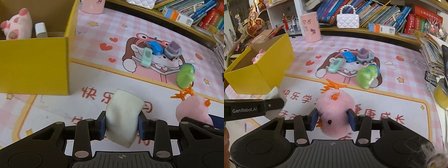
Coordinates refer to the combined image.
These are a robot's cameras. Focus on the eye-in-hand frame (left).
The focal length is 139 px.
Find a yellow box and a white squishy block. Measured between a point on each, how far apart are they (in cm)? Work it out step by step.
Yellow box: at (22, 65), depth: about 15.6 cm
White squishy block: at (123, 116), depth: about 13.2 cm
Offset in the image plane: about 15.2 cm
Depth offset = 15.6 - 13.2 = 2.4 cm
Straight-line distance = sqrt(offset in the image plane^2 + depth offset^2) = sqrt(15.2^2 + 2.4^2) = 15.4 cm
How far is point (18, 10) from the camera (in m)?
0.252
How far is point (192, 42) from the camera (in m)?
0.556
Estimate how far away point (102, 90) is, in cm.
26.1
